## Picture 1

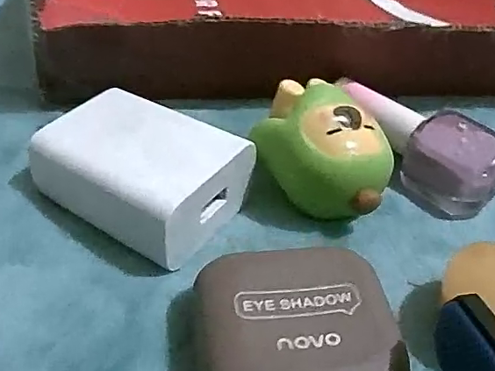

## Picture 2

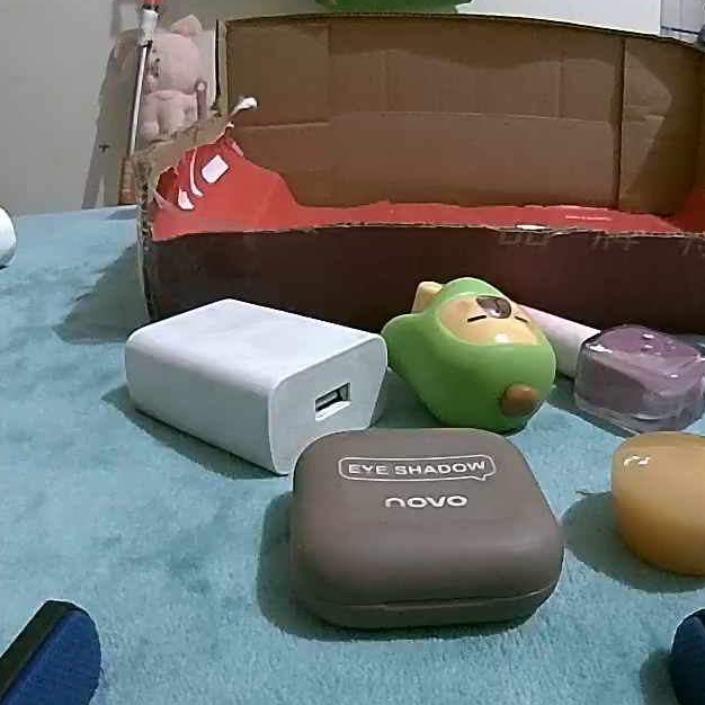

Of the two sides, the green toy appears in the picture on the right.
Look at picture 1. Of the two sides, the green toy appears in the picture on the right.
